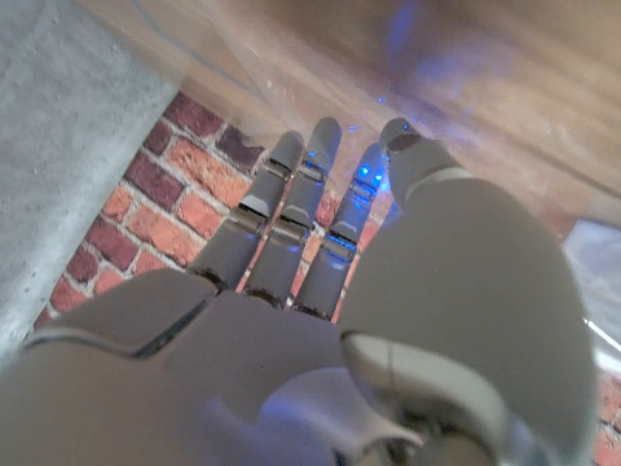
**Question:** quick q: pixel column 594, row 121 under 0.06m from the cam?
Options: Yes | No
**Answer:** No

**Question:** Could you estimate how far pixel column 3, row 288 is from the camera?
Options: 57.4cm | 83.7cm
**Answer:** 57.4cm

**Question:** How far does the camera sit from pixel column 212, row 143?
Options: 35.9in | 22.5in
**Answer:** 22.5in

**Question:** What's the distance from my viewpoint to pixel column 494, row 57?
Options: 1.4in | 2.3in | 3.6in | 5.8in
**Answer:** 3.6in

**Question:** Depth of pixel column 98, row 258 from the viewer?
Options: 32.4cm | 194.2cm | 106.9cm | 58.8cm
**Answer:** 58.8cm

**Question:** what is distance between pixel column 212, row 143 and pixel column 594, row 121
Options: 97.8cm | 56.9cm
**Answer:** 56.9cm

